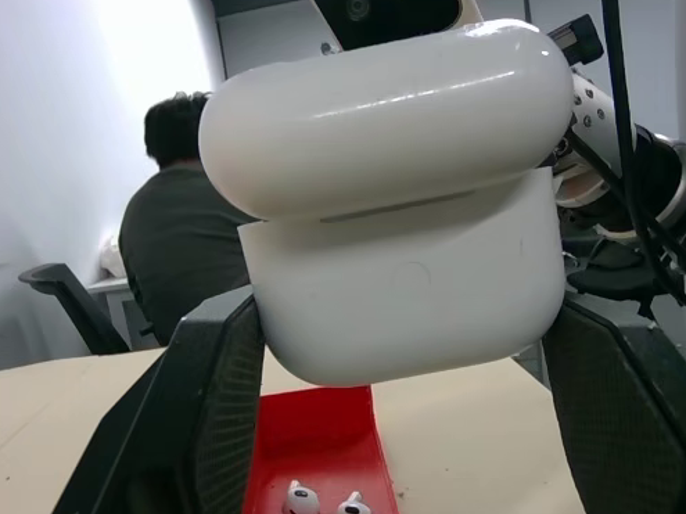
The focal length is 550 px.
What's the distance from my viewpoint to the white case at (406, 283)?
Options: 85 millimeters | 52 millimeters
85 millimeters
What distance is the surface at (667, 426) from the camera at?
Options: 97 millimeters | 59 millimeters
59 millimeters
How much is the distance from the white case at (406, 283) to the surface at (338, 172)?
Options: 46 millimeters | 21 millimeters
21 millimeters
the depth at the surface at (251, 326)?
Options: 89 millimeters | 170 millimeters
89 millimeters
Looking at this photo, what's the depth of the surface at (324, 146)?
Options: 111 millimeters | 73 millimeters
73 millimeters
